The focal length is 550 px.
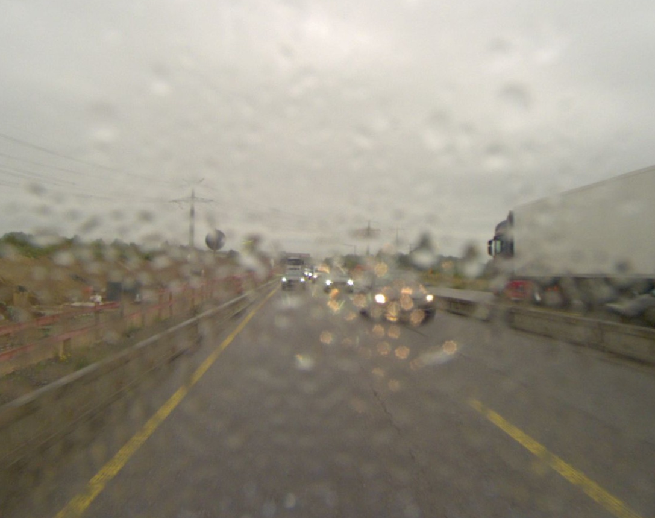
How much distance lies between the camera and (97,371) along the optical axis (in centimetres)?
679

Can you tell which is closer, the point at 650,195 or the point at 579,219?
the point at 650,195

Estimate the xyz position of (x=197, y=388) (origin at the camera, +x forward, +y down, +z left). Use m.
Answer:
(7.70, 1.86, 1.90)

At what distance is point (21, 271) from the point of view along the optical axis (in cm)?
5851

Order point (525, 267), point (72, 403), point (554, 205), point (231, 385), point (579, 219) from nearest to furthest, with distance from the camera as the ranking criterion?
point (72, 403) < point (231, 385) < point (579, 219) < point (554, 205) < point (525, 267)

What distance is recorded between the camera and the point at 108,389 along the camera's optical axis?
6.35 meters

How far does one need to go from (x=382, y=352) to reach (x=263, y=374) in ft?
9.25

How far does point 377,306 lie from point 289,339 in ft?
14.0

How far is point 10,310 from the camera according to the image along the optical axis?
141 feet

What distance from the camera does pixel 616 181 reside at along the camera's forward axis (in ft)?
53.8

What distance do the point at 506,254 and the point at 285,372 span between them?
59.0 ft

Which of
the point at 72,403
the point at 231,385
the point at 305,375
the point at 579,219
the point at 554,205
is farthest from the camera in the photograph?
the point at 554,205

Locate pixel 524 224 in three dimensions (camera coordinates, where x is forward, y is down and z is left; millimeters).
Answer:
(22873, -1378, -7823)

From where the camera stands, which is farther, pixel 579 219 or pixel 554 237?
pixel 554 237

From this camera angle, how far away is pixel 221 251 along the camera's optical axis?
19873 millimetres

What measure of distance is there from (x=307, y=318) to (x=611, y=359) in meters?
10.0

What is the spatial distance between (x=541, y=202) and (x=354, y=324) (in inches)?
390

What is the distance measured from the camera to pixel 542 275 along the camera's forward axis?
2086 cm

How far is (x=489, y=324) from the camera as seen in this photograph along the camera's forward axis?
48.5 ft

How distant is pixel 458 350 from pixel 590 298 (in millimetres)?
10364

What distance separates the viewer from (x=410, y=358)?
9972mm

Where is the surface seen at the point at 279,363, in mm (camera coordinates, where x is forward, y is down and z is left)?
(9620, 1860, 896)
